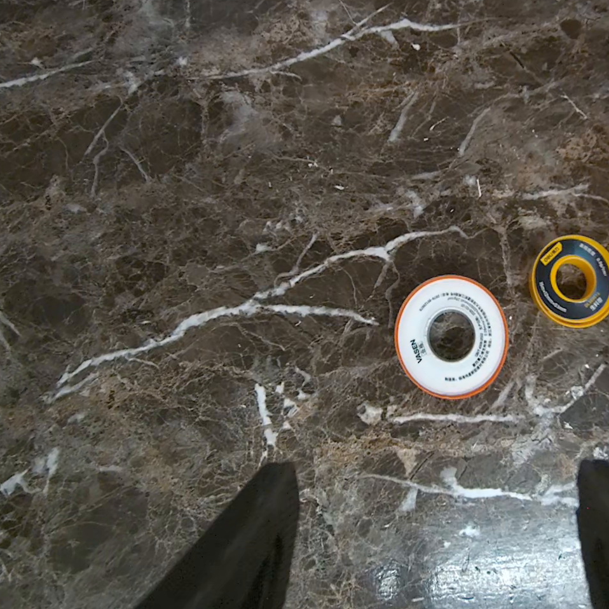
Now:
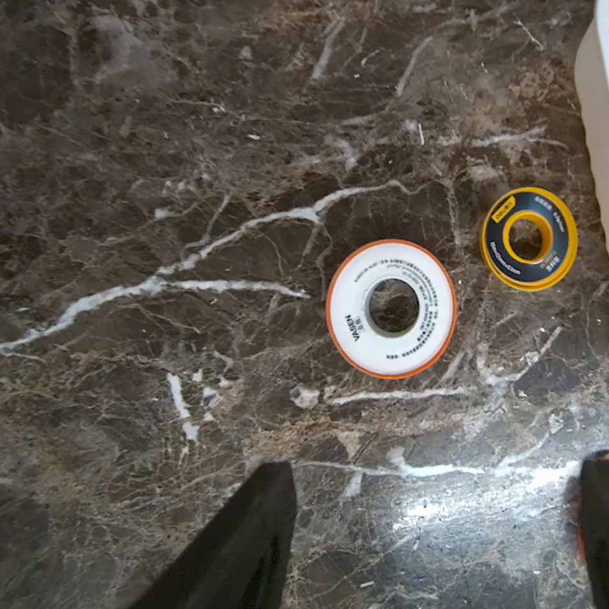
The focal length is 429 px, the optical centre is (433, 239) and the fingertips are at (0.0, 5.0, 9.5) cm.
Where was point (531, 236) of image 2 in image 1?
[576, 279]
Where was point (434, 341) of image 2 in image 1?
[487, 367]
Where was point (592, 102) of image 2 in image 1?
out of view
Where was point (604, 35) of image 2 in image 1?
out of view
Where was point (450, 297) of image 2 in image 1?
[502, 329]
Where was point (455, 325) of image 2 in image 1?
[506, 356]
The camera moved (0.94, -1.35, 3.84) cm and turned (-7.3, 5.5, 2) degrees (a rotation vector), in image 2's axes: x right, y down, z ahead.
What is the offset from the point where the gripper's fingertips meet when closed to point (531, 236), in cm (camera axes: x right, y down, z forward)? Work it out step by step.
Same point in image 1: (576, 279)
Lens distortion: small, but non-square pixels can throw off triangulation
Estimated depth ≈ 26.7 cm
Right of the camera = (x − centre x) × depth / focal length = (531 − 433) × 26.7 / 429 = 6.1 cm
Down from the camera = (y − centre y) × depth / focal length = (236 − 239) × 26.7 / 429 = -0.2 cm
From the fingertips = (right, down, depth) − fingertips = (6.1, -0.2, 26.7) − (0.0, 5.0, 9.5) = (6.1, -5.2, 17.2) cm
Is that point where the fingertips would close? no
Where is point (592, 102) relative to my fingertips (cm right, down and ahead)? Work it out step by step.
Same point in image 1: out of view, so can't triangulate
Estimated depth ≈ 24.1 cm
Right of the camera ≈ 9.0 cm
Down from the camera ≈ -7.2 cm
From the fingertips = (right, down, depth) − fingertips = (9.0, -7.2, 24.1) − (0.0, 5.0, 9.5) = (9.0, -12.2, 14.6) cm
Is that point where the fingertips would close? no
